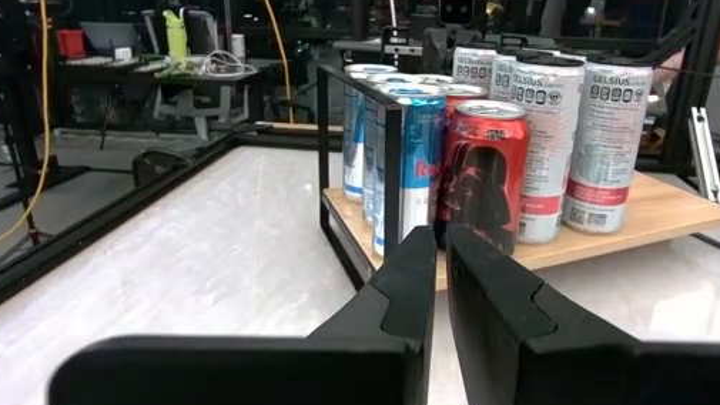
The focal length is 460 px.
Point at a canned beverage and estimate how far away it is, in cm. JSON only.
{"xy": [546, 91], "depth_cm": 35.6}
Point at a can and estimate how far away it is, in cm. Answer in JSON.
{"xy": [619, 77], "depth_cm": 37.7}
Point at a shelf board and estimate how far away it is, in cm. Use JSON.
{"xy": [669, 214], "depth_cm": 47.0}
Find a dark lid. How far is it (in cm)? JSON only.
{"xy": [539, 59], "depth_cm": 37.4}
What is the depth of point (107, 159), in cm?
315.5
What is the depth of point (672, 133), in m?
0.723
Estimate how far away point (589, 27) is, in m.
3.338
